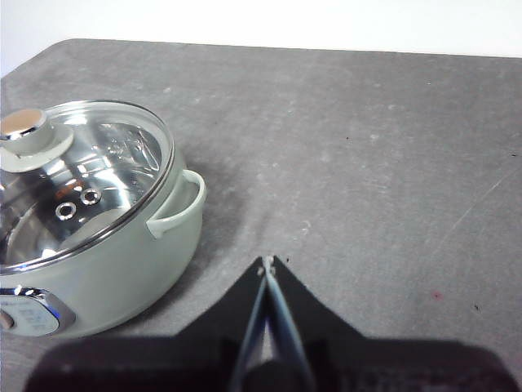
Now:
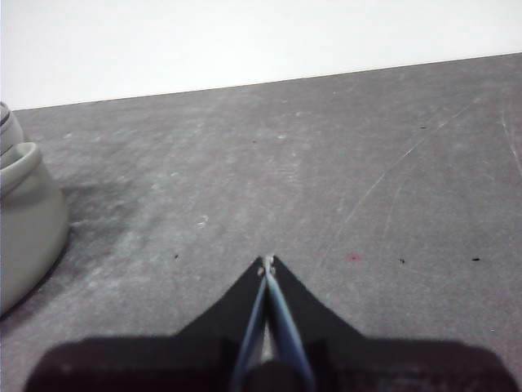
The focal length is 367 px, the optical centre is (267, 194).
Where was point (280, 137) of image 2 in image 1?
[372, 137]
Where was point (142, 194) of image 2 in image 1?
[250, 184]
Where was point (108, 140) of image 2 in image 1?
[206, 105]
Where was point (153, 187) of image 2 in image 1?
[259, 177]
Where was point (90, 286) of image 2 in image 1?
[223, 274]
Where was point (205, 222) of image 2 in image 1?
[308, 228]
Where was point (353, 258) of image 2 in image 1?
[436, 295]
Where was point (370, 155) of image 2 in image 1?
[460, 181]
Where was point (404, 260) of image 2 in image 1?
[477, 306]
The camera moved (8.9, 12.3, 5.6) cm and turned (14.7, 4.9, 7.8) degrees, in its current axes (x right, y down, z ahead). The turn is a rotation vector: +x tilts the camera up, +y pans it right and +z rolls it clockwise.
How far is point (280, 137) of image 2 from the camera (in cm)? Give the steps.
In image 1: (372, 137)
Lens distortion: small
Without the rotation = (372, 137) rotated by (-14.7, -4.9, -7.8) degrees = (336, 220)
Parallax in y = 220 − 137 = 83 px
Pixels from centre = 220 − 194 = 26 px
Depth = (focal length × move down − pixels from centre × move ahead) / parallax = (367 × 12.3 − 26 × 5.6) / 83 = (4514.1 − 145.6) / 83 = 4368.5 / 83 = 52.6 cm
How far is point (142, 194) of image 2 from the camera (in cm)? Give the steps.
In image 1: (250, 184)
Lens distortion: small
Without the rotation = (250, 184) rotated by (-14.7, -4.9, -7.8) degrees = (223, 284)
Parallax in y = 284 − 194 = 90 px
Pixels from centre = 284 − 194 = 90 px
Depth = (focal length × move down − pixels from centre × move ahead) / parallax = (367 × 12.3 − 90 × 5.6) / 90 = (4514.1 − 504) / 90 = 4010.1 / 90 = 44.6 cm
